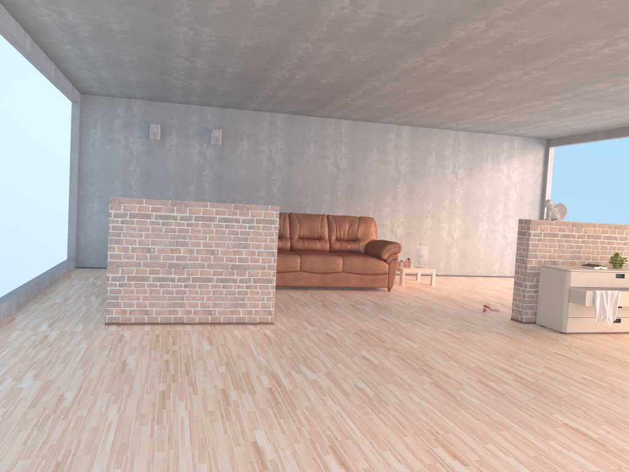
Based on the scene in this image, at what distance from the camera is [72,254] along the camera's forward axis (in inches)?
304

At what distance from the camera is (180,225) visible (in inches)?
181

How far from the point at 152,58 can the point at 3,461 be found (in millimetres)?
4284

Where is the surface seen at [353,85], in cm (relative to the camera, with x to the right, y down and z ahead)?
(45, -172, 623)

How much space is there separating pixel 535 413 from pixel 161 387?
2.09 m

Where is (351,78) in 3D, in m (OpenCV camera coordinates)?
(0.40, -1.70, 5.88)

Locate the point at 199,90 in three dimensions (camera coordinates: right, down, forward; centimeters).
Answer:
(-147, -186, 695)

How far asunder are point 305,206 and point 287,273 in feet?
6.64

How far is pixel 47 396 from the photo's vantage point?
2.87 m

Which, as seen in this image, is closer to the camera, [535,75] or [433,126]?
[535,75]

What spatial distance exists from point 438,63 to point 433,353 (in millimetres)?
2702

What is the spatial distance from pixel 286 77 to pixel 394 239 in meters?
3.88

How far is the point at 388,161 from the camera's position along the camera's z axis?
8.92 metres

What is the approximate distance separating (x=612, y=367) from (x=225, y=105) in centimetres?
600

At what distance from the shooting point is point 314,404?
2.97 meters

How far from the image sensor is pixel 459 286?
8.07 meters

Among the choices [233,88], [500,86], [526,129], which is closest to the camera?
[500,86]

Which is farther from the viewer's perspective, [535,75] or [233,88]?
[233,88]

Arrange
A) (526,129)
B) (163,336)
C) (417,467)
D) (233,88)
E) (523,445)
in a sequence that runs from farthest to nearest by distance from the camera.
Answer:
1. (526,129)
2. (233,88)
3. (163,336)
4. (523,445)
5. (417,467)

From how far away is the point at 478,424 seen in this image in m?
2.80

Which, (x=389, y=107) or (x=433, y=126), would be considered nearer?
(x=389, y=107)

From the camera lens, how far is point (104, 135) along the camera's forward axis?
781 cm

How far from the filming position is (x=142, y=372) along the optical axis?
3337 millimetres
